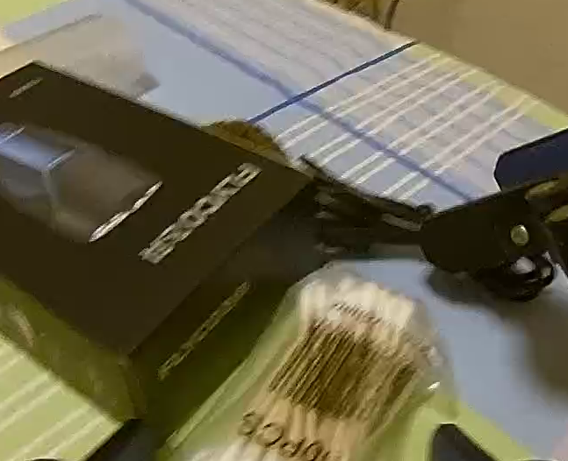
which is deeper the spot at (46, 386) or the spot at (293, 400)
The spot at (46, 386).
Does the camera see the spot at (554, 69) at a greater distance than the spot at (4, 453)?
Yep.
How far is the spot at (293, 400) located from the cotton swabs at (315, 412)?
0.7 cm.
Which of the spot at (217, 432) and the spot at (521, 294) is at the front, depth-wise?
The spot at (217, 432).
If you stretched a string from the spot at (554, 69) straight to the spot at (46, 386), how long would it be?
78.7 cm.
Tell me the distance from the viewpoint to the cotton swabs at (315, 412).
15.4 cm.
The spot at (217, 432) from the spot at (312, 384), distance?
2.7 cm.
Any idea how far the spot at (4, 453) is from the spot at (521, 294)?
16.7 cm.
